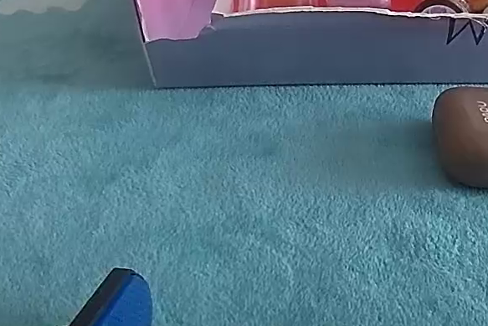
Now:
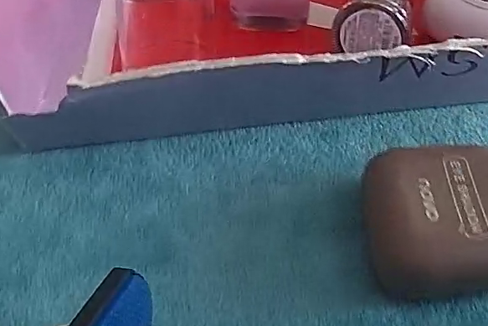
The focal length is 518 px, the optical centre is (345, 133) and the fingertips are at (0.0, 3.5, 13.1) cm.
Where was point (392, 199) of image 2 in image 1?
[456, 111]
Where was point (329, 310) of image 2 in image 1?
[406, 189]
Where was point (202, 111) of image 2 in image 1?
[308, 63]
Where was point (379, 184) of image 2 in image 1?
[446, 105]
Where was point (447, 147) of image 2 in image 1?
out of view
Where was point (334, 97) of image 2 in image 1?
[411, 61]
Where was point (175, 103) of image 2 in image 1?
[290, 46]
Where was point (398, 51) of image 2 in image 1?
[462, 15]
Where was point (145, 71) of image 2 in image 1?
[273, 9]
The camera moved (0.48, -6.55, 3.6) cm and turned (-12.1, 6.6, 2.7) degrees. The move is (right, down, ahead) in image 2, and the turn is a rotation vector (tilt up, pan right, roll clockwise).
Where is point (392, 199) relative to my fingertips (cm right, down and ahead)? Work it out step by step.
Same point in image 1: (456, 111)
Lens distortion: small
Without the rotation = (456, 111) rotated by (12.1, -6.6, -2.7) degrees = (393, -4)
Disparity in y = -4 - 199 = -203 px
Pixels from centre = -4 - 133 = -137 px
Depth = (focal length * move down - pixels from centre * move ahead) / disparity = (518 * (-6.55) - (-137) * 3.6) / (-203) = (-3392.9 - (-493.2)) / (-203) = -2899.7 / (-203) = 14.3 cm
Right of the camera = (x - centre x) * depth / focal length = (392 - 345) * 14.3 / 518 = 1.3 cm
Down from the camera = (y - centre y) * depth / focal length = (199 - 133) * 14.3 / 518 = 1.8 cm
From the fingertips = (right, down, depth) - fingertips = (1.3, 1.8, 14.3) - (0.0, 3.5, 13.1) = (1.3, -1.7, 1.2) cm
Between the fingers? no
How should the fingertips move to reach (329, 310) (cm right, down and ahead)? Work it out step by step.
Same point in image 1: (406, 189)
Lens distortion: small
Without the rotation = (406, 189) rotated by (12.1, -6.6, -2.7) degrees = (346, 78)
Disparity in y = 78 - 310 = -232 px
Pixels from centre = 78 - 133 = -55 px
Depth = (focal length * move down - pixels from centre * move ahead) / disparity = (518 * (-6.55) - (-55) * 3.6) / (-232) = (-3392.9 - (-198)) / (-232) = -3194.9 / (-232) = 13.8 cm
Right of the camera: about -0.4 cm
Down from the camera: about 4.9 cm
From the fingertips = (right, down, depth) - fingertips = (-0.4, 4.9, 13.8) - (0.0, 3.5, 13.1) = (-0.4, 1.4, 0.7) cm
Between the fingers? maybe
